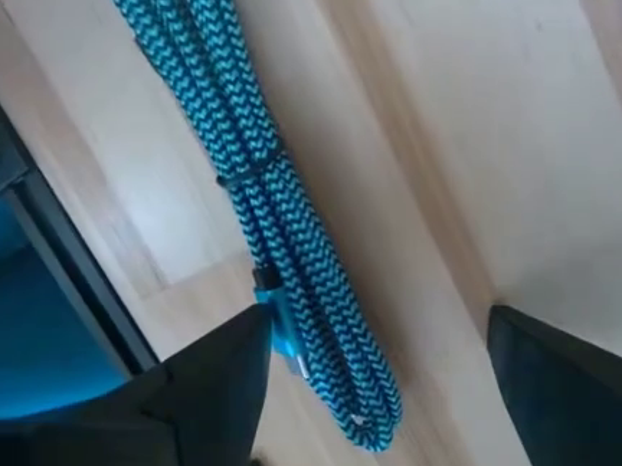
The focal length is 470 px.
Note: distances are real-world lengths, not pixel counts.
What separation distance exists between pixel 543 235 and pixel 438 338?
0.113ft

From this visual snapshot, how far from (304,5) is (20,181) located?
0.10 m

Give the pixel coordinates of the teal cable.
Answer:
(265, 184)

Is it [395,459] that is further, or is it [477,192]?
[395,459]

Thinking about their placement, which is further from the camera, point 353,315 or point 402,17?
point 353,315

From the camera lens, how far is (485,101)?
8.9cm

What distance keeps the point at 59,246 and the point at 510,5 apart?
0.432 ft

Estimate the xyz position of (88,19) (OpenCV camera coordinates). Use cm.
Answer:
(-5.1, -4.9, 11.2)

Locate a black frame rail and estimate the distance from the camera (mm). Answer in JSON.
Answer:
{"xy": [64, 271], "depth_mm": 144}

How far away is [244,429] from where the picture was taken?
0.284ft

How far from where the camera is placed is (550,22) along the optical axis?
0.08m

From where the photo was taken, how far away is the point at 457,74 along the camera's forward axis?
89mm

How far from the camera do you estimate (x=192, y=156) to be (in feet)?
0.38

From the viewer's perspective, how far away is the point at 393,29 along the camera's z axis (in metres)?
0.09

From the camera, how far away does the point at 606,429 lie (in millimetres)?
65

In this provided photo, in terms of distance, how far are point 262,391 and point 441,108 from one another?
0.07m

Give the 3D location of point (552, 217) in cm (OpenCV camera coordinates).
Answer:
(4.9, -0.3, 9.2)

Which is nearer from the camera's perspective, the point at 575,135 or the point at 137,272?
the point at 575,135

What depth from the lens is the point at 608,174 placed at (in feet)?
0.28
